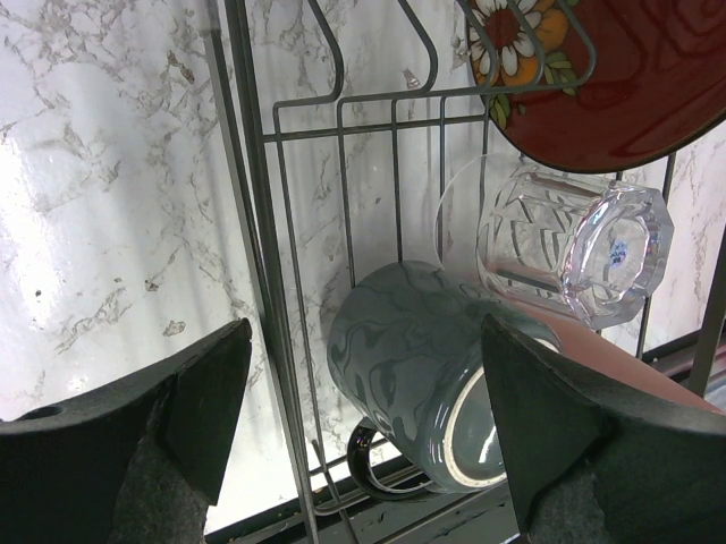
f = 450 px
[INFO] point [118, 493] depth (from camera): 3 in
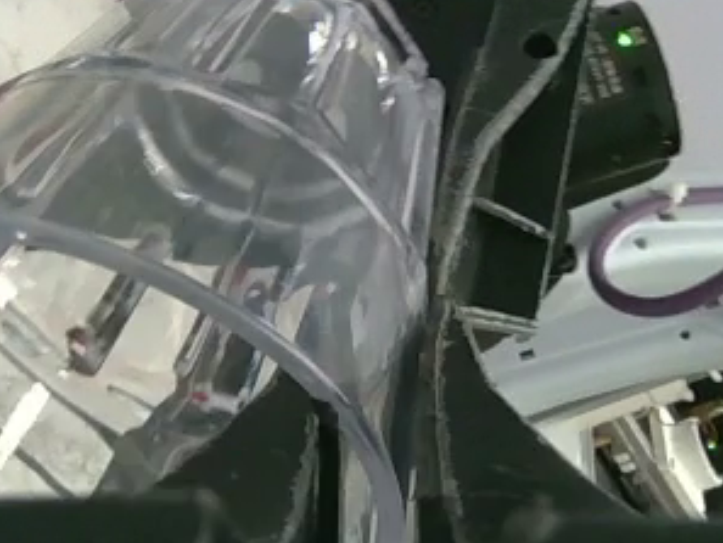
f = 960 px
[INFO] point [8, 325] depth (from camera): 6 in
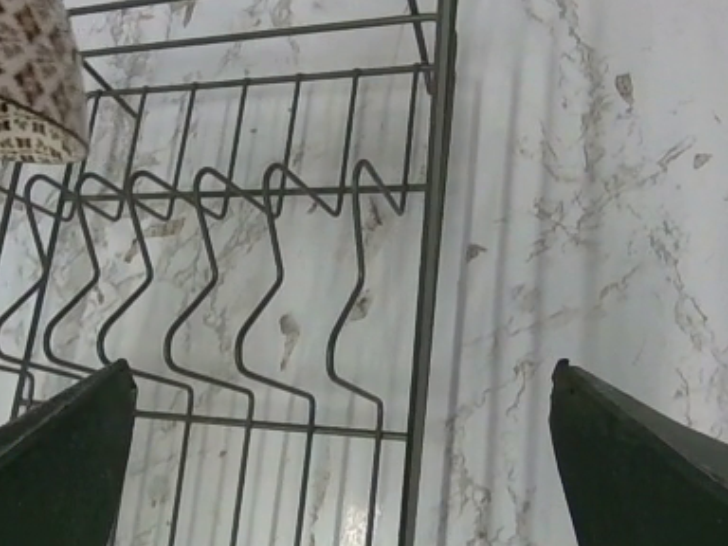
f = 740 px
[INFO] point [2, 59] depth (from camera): 7 in
